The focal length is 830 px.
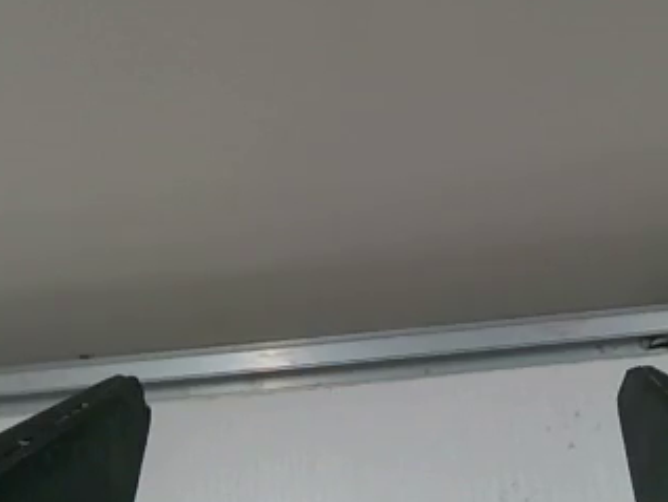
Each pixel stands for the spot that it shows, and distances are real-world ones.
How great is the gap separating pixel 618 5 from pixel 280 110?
108 millimetres

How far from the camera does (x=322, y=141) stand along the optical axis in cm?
28.1

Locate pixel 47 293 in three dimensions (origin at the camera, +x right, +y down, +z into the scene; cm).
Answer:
(-11.4, 1.7, 34.3)

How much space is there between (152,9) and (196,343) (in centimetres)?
16.9

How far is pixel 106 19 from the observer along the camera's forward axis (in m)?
0.241

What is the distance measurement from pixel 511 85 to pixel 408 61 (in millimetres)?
35

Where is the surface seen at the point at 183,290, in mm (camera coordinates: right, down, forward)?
(-60, 16, 343)

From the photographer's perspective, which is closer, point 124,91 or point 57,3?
point 57,3

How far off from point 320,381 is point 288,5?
13.9 centimetres

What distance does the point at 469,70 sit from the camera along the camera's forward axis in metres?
0.256

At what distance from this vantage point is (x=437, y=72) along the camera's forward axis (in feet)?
0.843

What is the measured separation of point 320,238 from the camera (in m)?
0.320

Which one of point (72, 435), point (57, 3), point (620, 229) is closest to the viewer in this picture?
point (72, 435)

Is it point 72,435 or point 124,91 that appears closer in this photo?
point 72,435

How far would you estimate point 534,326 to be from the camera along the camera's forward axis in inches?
12.28

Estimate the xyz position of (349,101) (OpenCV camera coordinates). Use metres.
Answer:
(0.006, -0.047, 0.266)

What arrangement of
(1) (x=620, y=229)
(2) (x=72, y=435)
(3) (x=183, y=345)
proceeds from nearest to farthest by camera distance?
(2) (x=72, y=435) < (1) (x=620, y=229) < (3) (x=183, y=345)

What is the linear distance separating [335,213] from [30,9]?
122 mm

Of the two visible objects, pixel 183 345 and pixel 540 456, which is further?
pixel 183 345

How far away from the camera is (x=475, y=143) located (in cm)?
28.2

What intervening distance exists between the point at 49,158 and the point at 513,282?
7.22 inches

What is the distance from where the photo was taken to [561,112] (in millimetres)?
271

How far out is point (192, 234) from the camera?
0.317m
